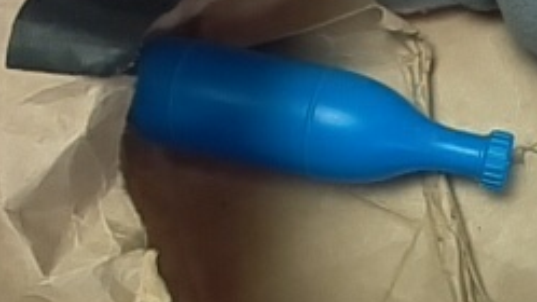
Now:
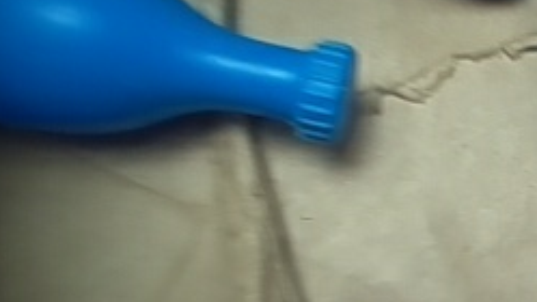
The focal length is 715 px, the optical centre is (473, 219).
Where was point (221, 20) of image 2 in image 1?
[427, 108]
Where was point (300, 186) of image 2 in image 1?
[476, 208]
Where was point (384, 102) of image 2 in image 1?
[526, 156]
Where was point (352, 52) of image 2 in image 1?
[511, 137]
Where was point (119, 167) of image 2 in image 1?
[367, 196]
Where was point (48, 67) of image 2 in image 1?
[342, 151]
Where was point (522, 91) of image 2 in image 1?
out of view
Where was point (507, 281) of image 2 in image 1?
out of view
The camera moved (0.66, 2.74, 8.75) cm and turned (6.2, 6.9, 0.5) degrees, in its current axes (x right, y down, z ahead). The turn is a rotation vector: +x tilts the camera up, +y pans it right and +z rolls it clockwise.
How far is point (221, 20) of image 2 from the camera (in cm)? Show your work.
In image 1: (427, 108)
Lens distortion: small
Without the rotation = (427, 108) rotated by (-6.2, -6.9, -0.5) degrees = (340, 186)
Parallax in y = 186 - 20 = 166 px
Pixels from centre = 186 - 219 = -33 px
Depth = (focal length · move down - pixels from centre · move ahead) / parallax = (715 · 2.74 - (-33) · 8.75) / 166 = (1959.1 - (-288.75)) / 166 = 2247.85 / 166 = 13.5 cm
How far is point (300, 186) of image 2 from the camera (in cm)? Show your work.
In image 1: (476, 208)
Lens distortion: small
Without the rotation = (476, 208) rotated by (-6.2, -6.9, -0.5) degrees = (390, 286)
Parallax in y = 286 - 186 = 100 px
Pixels from centre = 286 - 219 = 67 px
Depth = (focal length · move down - pixels from centre · move ahead) / parallax = (715 · 2.74 - 67 · 8.75) / 100 = (1959.1 - 586.25) / 100 = 1372.85 / 100 = 13.7 cm
